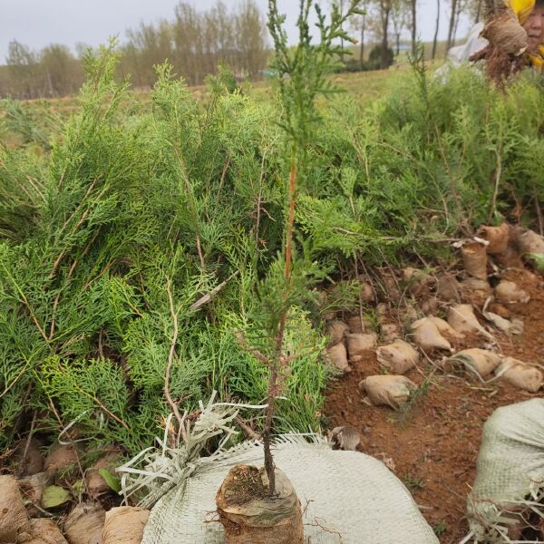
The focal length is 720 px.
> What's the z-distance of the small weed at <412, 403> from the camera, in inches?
~55.6 inches
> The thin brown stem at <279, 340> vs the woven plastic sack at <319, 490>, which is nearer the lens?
The thin brown stem
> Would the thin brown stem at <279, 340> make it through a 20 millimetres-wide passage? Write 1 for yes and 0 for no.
1
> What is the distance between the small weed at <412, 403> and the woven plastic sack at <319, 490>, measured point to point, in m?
~0.360 metres
